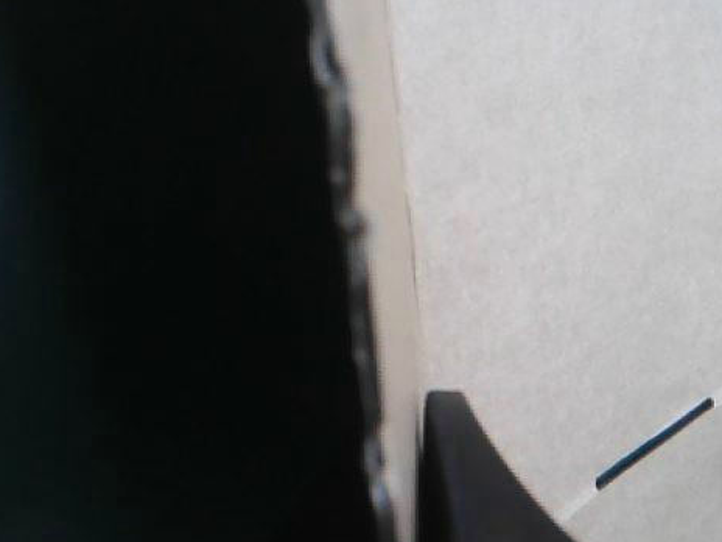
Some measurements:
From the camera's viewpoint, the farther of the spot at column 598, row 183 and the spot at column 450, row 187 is the spot at column 598, row 183.
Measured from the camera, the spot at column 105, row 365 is 4.9 in away.
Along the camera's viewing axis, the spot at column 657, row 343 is 9.0 in out.
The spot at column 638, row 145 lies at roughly 8.0 in from the camera.
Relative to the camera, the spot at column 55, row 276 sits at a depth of 4.7 in.
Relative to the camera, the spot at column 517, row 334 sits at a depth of 7.4 in.
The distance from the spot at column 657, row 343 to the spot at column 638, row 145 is 2.5 in.
